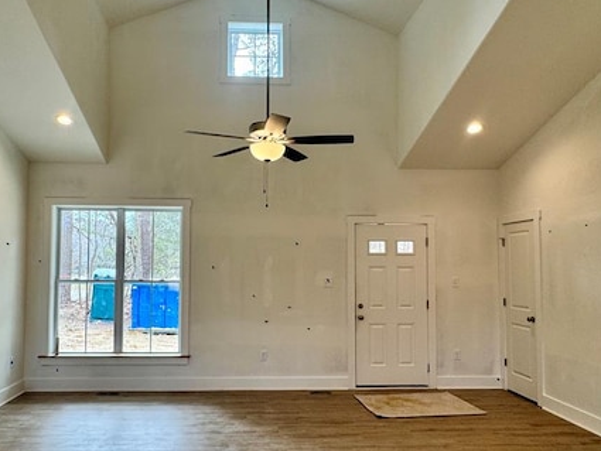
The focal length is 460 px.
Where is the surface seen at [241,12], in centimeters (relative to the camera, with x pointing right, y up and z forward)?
(-76, 264, 577)

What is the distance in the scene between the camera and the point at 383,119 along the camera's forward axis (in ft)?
19.3

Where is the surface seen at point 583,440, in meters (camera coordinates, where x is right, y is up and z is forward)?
(2.41, -1.85, 4.09)

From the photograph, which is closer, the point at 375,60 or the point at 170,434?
the point at 170,434

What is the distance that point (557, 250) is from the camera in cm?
493

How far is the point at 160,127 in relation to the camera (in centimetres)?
548

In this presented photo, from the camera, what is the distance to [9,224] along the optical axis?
4784mm

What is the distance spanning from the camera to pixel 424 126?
5143 millimetres

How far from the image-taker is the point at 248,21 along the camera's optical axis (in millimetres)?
5781

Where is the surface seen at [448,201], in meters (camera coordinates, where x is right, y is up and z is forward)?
(1.83, 0.29, 5.94)

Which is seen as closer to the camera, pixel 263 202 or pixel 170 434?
pixel 170 434

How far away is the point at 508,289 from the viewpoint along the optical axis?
5.72 metres

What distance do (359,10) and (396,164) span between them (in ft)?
6.22

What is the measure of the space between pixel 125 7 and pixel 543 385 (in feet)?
20.3

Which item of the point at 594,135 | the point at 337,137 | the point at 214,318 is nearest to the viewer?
the point at 337,137

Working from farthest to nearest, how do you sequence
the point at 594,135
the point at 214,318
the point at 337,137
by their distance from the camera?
1. the point at 214,318
2. the point at 594,135
3. the point at 337,137

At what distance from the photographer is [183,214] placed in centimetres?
543

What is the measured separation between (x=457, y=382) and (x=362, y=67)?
4.07 m

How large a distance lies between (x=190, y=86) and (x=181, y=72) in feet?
0.66

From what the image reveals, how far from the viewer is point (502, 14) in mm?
3798

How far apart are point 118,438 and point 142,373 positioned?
156 cm

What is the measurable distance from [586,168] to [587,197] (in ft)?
0.88

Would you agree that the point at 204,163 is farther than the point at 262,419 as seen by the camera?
Yes
